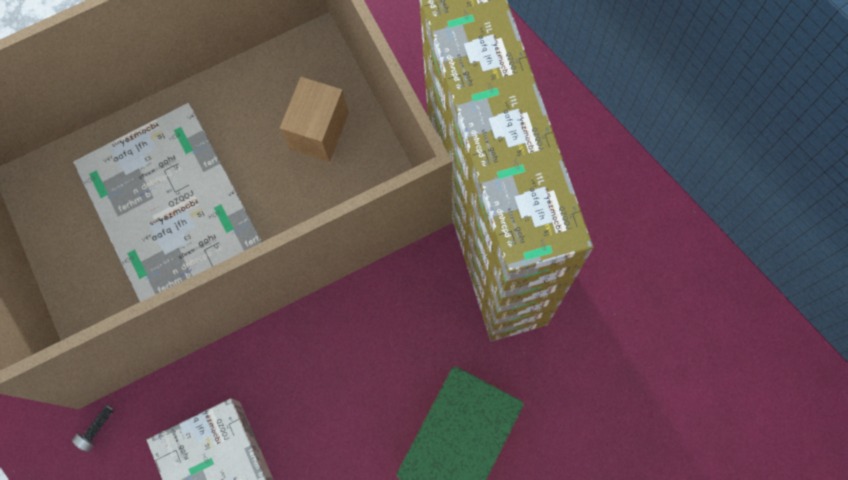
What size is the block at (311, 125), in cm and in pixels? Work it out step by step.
Real size ≈ 6.9 cm
Opposite edges: (301, 152), (327, 85)
Size in pixels = √((327 - 301)² + (152 - 85)²) = 72 px
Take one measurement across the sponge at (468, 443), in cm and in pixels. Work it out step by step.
Real size ≈ 6.9 cm
Opposite edges: (424, 420), (496, 458)
Size in pixels = √((496 - 424)² + (458 - 420)²) = 81 px
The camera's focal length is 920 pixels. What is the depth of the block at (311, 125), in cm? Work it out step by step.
Distance from the camera = focal length × real size / size in pixels = 920 × 6.9 / 72 = 88.2 cm
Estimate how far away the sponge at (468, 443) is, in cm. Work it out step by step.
Distance from the camera = focal length × real size / size in pixels = 920 × 6.9 / 81 = 78.4 cm
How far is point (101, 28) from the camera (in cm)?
77.1
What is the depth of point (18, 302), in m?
0.785
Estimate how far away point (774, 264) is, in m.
0.950
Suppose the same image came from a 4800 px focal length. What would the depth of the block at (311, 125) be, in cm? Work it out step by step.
Distance from the camera = focal length × real size / size in pixels = 4800 × 6.9 / 72 = 460.0 cm
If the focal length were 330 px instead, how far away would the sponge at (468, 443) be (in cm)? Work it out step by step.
Distance from the camera = focal length × real size / size in pixels = 330 × 6.9 / 81 = 28.1 cm
